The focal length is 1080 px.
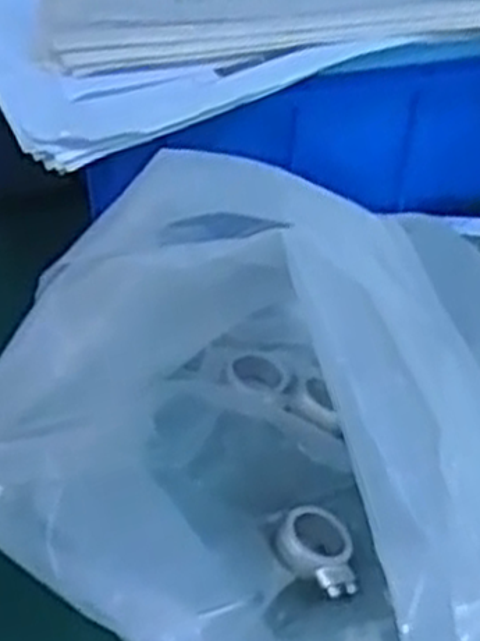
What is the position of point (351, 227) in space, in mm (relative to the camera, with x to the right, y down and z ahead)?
(26, -22, 255)

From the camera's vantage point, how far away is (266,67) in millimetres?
402

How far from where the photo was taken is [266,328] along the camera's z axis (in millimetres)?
429

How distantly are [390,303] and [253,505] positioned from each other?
0.494 feet

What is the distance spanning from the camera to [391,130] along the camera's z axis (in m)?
0.458

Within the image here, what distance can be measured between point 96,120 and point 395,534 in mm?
211

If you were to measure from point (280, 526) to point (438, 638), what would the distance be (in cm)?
13.2

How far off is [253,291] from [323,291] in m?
0.048

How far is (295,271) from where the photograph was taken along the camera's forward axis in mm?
234

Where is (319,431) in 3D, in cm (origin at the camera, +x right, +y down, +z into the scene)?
(2.9, 4.1, 39.7)

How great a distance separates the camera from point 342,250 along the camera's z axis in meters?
0.243

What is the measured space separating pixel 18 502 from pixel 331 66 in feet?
0.673

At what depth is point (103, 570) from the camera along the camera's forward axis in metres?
0.319

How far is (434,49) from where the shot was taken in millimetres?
428

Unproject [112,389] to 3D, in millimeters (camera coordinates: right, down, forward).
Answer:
(-35, 19, 299)

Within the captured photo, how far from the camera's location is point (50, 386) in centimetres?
28.6

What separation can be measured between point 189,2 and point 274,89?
5.9 cm

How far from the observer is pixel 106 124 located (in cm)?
39.1
